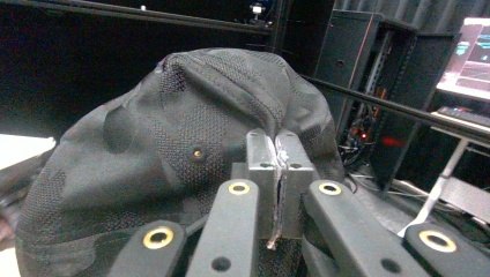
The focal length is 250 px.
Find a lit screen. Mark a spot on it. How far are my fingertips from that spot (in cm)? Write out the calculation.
Where the fingertips would meet: at (264, 152), depth ≈ 11.2 cm
Lit screen: at (474, 52), depth ≈ 125.5 cm
Forward = object depth - fingertip depth = 125.5 - 11.2 = 114.3 cm
Right of the fingertips ≈ 114.5 cm
Down from the fingertips ≈ -43.8 cm
Total distance = sqrt(forward^2 + right^2 + down^2) = sqrt(114.3^2 + 114.5^2 + (-43.8)^2) = 167.6 cm
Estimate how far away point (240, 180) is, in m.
0.079
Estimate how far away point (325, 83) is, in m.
1.247
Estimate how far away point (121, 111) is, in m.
0.146
